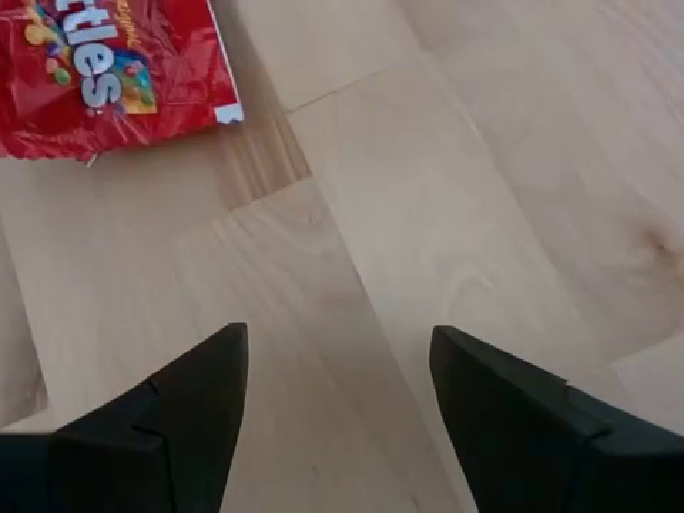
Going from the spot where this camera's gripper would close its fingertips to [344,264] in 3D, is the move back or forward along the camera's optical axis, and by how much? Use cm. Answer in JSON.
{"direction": "forward", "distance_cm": 1.9}

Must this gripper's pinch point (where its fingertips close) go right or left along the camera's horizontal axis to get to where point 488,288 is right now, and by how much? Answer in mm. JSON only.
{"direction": "right", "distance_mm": 38}

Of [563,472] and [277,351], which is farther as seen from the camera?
[277,351]

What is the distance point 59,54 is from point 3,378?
3.73 inches

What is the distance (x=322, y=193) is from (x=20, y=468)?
10.7 centimetres

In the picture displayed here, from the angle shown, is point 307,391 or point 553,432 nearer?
point 553,432

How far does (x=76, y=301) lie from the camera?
13.0cm

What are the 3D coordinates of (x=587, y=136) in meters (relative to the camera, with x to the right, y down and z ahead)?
(0.067, -0.033, 0.132)

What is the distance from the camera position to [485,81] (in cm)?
13.6

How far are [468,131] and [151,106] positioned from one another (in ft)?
0.29

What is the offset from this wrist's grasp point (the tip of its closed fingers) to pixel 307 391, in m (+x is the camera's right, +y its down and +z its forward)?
(-0.010, 0.017, 0.014)

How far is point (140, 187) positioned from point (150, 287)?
31 millimetres

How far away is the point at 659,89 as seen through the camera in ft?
0.44

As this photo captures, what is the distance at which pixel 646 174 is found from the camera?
13.0 centimetres

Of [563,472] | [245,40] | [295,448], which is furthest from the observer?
[245,40]

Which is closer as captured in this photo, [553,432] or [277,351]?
[553,432]

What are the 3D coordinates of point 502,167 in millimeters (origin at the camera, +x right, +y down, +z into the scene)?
(44, -25, 132)

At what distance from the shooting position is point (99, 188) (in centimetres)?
13.5

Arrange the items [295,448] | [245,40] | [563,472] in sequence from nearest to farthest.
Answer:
1. [563,472]
2. [295,448]
3. [245,40]

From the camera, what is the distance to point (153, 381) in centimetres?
7.1

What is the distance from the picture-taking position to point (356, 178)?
5.21 inches

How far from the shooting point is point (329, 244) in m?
0.13

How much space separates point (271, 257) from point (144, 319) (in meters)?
0.04

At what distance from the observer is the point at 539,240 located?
0.13 m

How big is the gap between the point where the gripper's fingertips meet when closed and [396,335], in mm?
21

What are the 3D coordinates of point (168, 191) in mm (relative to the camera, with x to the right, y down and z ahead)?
(-52, -20, 134)
